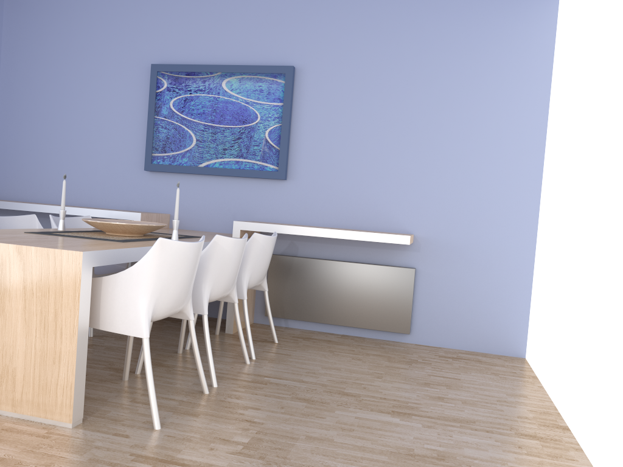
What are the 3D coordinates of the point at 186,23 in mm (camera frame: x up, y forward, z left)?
(1776, 4558, 1056)

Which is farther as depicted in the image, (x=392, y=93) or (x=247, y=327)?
(x=392, y=93)

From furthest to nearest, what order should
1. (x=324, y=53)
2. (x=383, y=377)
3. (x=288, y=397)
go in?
(x=324, y=53) → (x=383, y=377) → (x=288, y=397)

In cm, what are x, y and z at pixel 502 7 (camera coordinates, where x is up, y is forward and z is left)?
(166, 397, -140)

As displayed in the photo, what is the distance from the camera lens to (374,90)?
165 inches

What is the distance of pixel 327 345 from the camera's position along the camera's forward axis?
12.8 feet

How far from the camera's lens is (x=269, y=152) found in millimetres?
4334

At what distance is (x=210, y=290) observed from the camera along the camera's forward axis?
288 cm

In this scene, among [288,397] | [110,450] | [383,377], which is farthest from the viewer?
[383,377]

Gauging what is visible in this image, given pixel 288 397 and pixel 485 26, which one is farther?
pixel 485 26

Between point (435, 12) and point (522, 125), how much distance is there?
3.54 feet

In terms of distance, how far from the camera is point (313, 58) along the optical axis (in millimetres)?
4305

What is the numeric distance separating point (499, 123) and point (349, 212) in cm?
130

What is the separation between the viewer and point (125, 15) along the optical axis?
15.4 feet

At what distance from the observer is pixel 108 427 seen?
2.22m

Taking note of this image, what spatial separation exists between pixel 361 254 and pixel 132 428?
7.87 ft

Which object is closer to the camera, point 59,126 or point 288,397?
point 288,397

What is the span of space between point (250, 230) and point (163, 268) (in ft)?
5.53

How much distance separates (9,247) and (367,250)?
2618mm

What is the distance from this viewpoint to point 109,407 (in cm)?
243

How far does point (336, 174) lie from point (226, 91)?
3.73ft

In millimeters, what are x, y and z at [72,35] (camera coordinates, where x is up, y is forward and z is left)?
(1768, 4817, 2138)

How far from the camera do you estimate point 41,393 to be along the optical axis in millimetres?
2207
